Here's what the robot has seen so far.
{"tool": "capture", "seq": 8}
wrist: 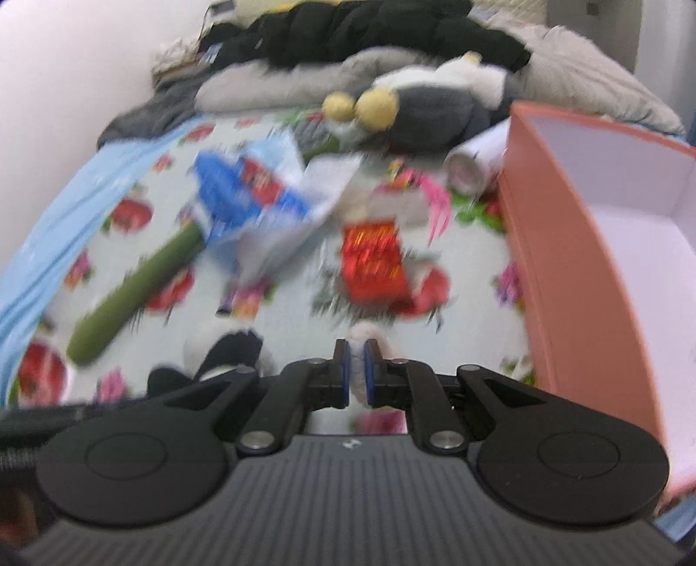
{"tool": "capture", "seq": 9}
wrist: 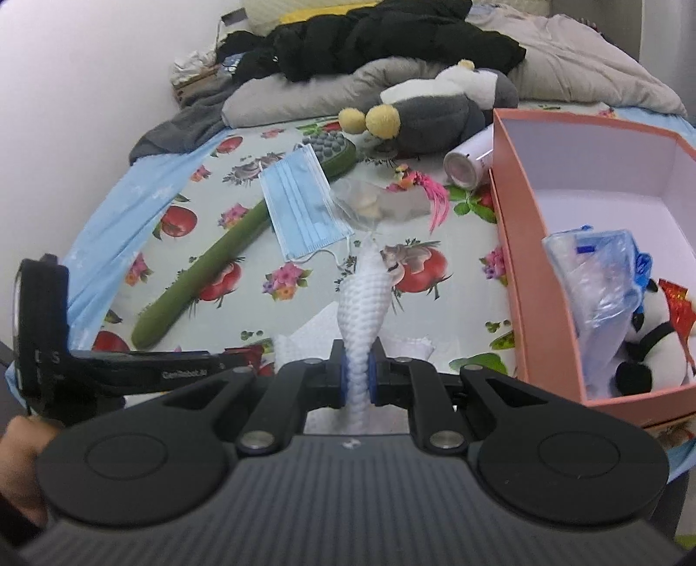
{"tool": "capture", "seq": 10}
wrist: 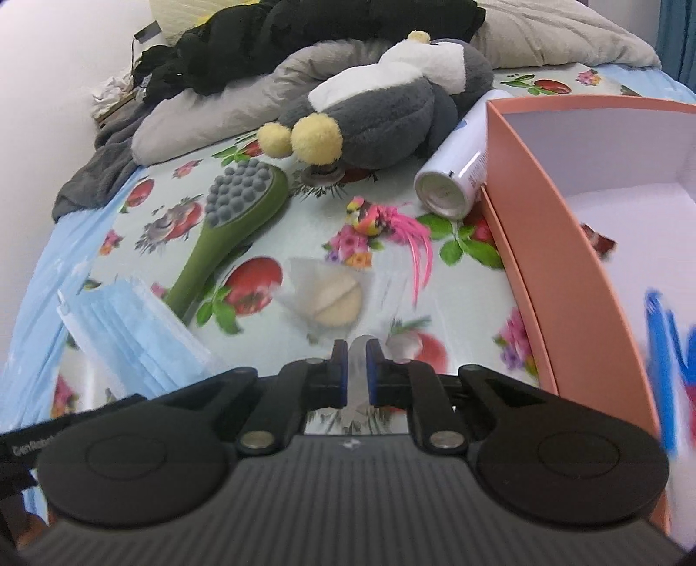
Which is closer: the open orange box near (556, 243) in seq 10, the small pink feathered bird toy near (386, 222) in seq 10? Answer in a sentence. That would be the open orange box.
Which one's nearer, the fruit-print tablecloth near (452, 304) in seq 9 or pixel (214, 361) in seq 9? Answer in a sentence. Pixel (214, 361) in seq 9 is nearer.
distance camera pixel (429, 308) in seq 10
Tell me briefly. Looks like 25 centimetres.
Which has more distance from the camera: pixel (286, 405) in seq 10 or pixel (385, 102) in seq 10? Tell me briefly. Pixel (385, 102) in seq 10, by depth.
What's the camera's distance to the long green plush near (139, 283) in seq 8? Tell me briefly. Somewhere near 28 centimetres.
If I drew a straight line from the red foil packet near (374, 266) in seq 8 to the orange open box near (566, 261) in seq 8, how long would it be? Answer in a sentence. My estimate is 16 centimetres.
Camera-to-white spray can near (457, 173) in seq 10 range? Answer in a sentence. Its depth is about 26 centimetres.
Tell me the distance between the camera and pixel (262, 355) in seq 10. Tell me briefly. About 26 centimetres.
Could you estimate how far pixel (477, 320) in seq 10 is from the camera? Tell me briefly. Estimated at 24 centimetres.
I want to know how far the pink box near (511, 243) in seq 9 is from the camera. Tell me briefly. Roughly 29 centimetres.
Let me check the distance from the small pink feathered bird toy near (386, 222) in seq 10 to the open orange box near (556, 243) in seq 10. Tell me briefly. Roughly 16 centimetres in a straight line.
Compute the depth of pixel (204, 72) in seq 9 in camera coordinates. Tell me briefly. Estimated at 145 centimetres.
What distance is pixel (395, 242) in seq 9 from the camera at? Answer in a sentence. It's 38 centimetres away.
